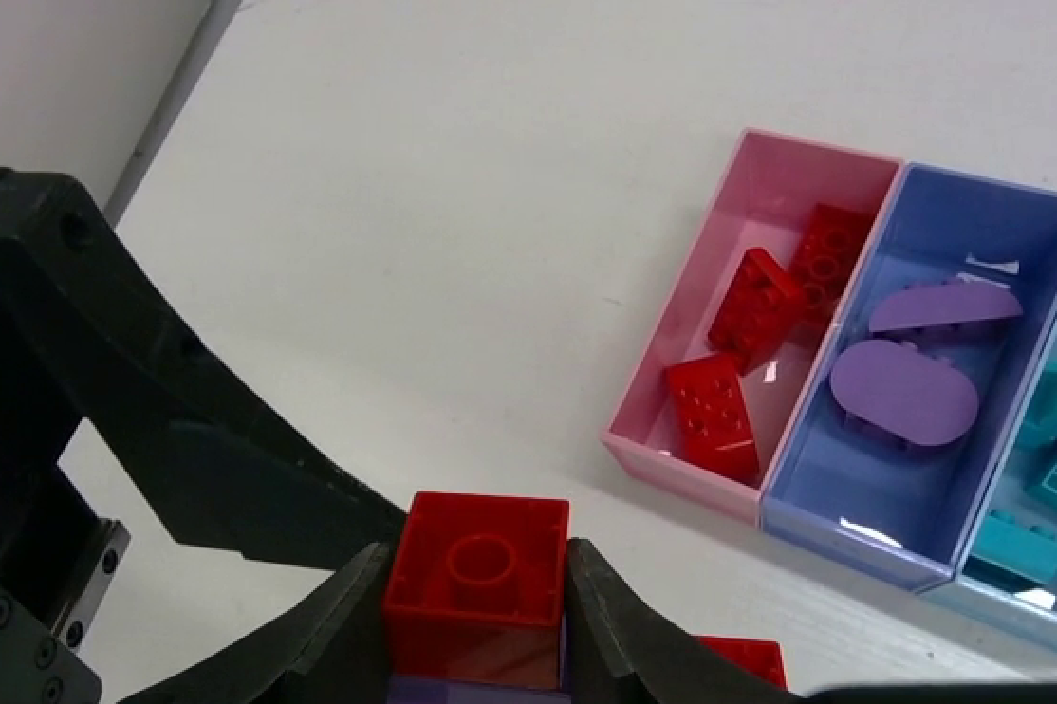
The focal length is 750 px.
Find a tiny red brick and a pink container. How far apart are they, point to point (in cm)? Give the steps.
Tiny red brick: pixel (479, 568), depth ≈ 14.2 cm
Pink container: pixel (778, 175), depth ≈ 37.0 cm
Offset in the image plane ≈ 21.5 cm
Depth offset = 37.0 − 14.2 = 22.8 cm
Distance = √(offset in the image plane² + depth offset²) = √(21.5² + 22.8²) = 31.3 cm
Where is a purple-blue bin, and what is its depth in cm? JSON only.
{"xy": [889, 511], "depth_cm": 35.5}
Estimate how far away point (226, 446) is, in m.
0.164
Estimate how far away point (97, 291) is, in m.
0.141
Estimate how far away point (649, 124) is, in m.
0.453
